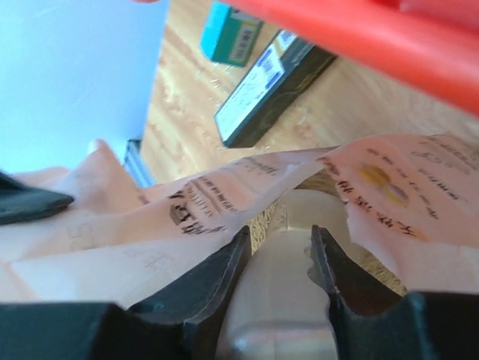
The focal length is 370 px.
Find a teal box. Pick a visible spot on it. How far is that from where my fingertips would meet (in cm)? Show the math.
Where the fingertips would meet: pixel (263, 233), depth ~ 14.9 cm
Teal box: pixel (232, 25), depth ~ 41.7 cm
Forward = object depth - fingertip depth = 41.7 - 14.9 = 26.8 cm
Right of the fingertips ~ -4.6 cm
Down from the fingertips ~ -20.0 cm
Straight-line distance = sqrt(forward**2 + right**2 + down**2) = sqrt(26.8**2 + (-4.6)**2 + (-20.0)**2) = 33.8 cm
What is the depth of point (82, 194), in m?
0.15
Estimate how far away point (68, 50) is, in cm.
63.2
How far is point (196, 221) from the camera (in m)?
0.14
